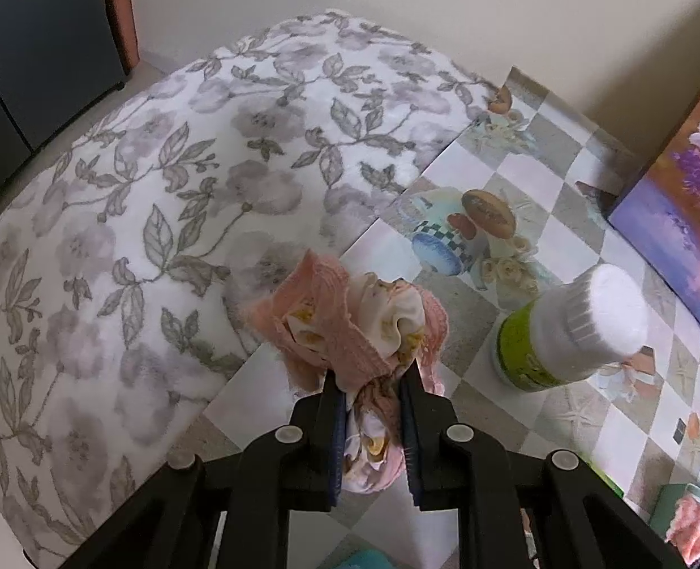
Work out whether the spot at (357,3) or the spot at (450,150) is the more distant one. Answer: the spot at (357,3)
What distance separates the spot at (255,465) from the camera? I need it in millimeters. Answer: 66mm.
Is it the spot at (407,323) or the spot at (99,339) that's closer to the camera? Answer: The spot at (407,323) is closest.
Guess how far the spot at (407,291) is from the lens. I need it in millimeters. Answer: Depth: 117mm.
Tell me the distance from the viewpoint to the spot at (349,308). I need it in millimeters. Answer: 114mm.
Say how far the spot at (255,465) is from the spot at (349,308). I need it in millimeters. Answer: Looks like 61mm.
